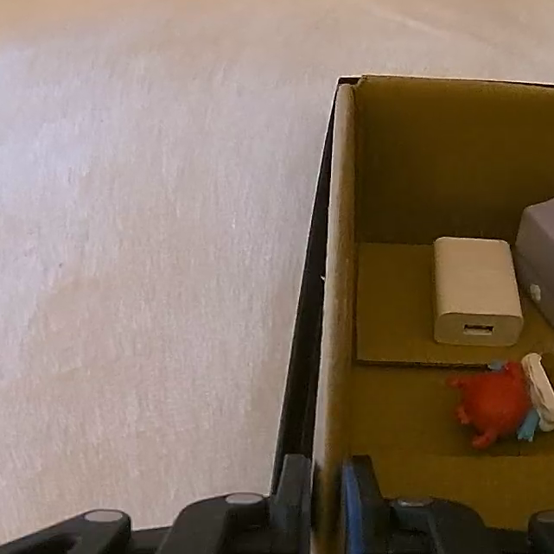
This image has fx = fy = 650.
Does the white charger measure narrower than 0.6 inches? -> No.
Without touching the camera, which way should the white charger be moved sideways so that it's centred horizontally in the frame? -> Left.
